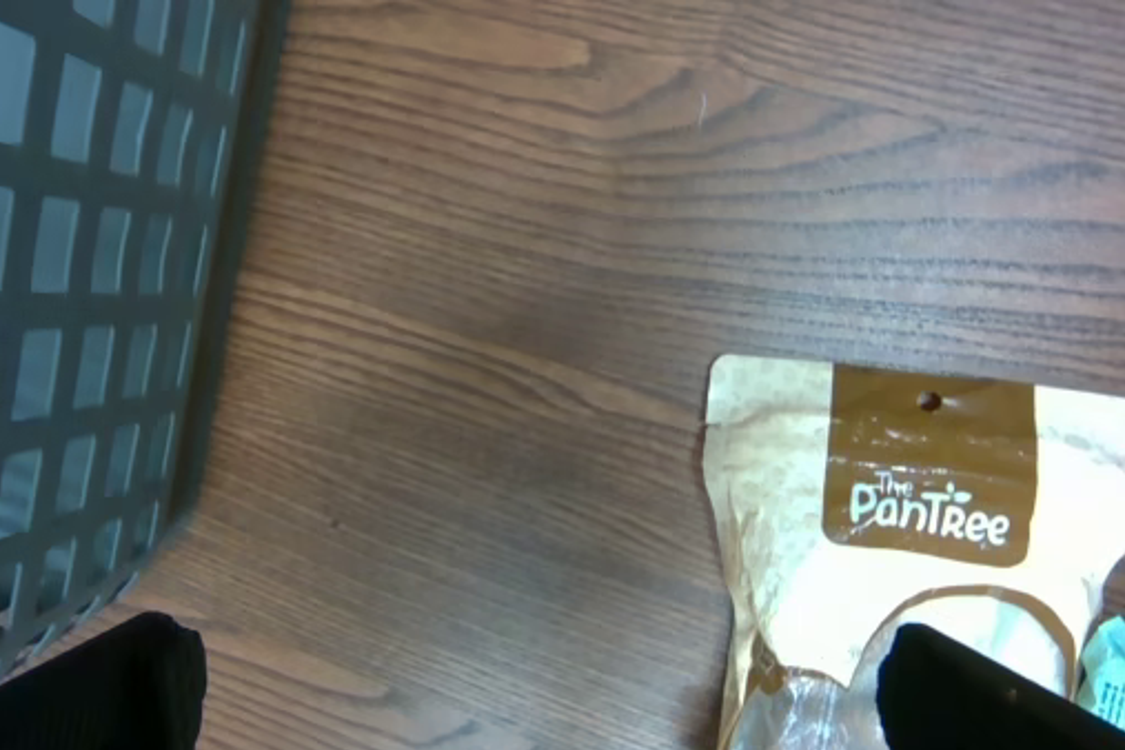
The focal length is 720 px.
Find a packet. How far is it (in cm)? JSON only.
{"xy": [937, 500], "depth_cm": 24.6}
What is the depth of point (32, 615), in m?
0.23
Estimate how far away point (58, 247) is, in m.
0.20
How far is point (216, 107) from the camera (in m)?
0.25
